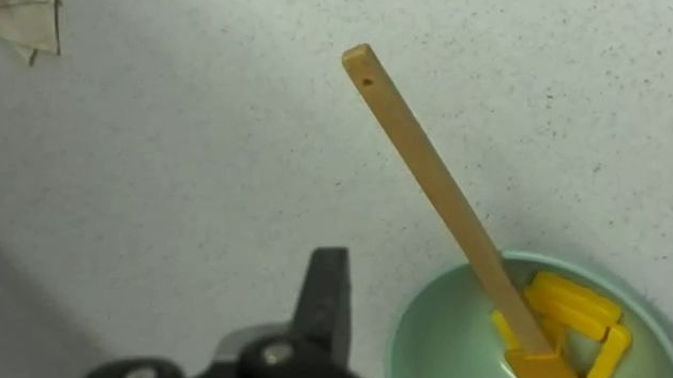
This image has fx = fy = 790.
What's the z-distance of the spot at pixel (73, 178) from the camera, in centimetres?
In this image, the depth of the spot at pixel (73, 178) is roughly 64.7 cm.
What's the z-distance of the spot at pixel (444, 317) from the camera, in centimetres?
In this image, the depth of the spot at pixel (444, 317) is roughly 47.8 cm.
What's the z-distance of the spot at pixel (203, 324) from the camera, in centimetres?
In this image, the depth of the spot at pixel (203, 324) is roughly 62.0 cm.
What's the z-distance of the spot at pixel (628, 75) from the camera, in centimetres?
In this image, the depth of the spot at pixel (628, 75) is roughly 41.4 cm.
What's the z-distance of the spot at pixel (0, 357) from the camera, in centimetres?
In this image, the depth of the spot at pixel (0, 357) is roughly 69.0 cm.
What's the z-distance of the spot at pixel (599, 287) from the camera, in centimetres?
In this image, the depth of the spot at pixel (599, 287) is roughly 43.1 cm.
